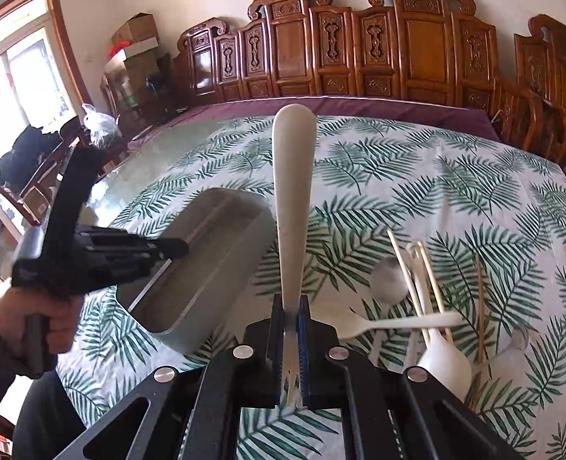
estimated depth of the white fork at pixel 293,194: 8 cm
camera depth of the surface at 458,340: 18 cm
measured depth of the surface at 134,376: 22 cm
the surface at 254,243 distance from lens: 29 cm
